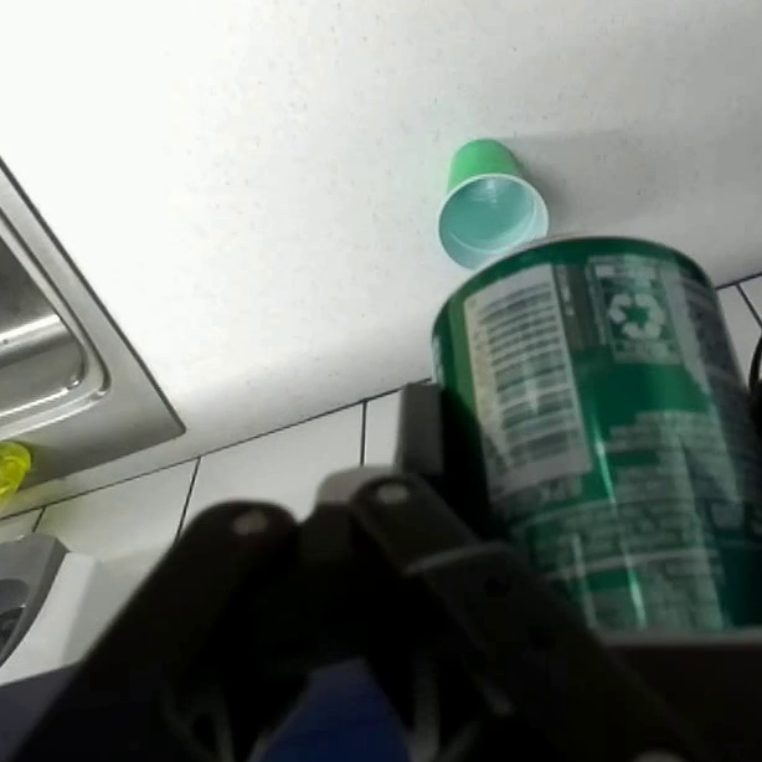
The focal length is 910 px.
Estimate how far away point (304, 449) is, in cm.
95.6
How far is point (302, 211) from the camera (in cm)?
85.4
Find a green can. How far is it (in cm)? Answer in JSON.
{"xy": [590, 372], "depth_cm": 14.1}
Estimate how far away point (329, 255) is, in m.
0.880
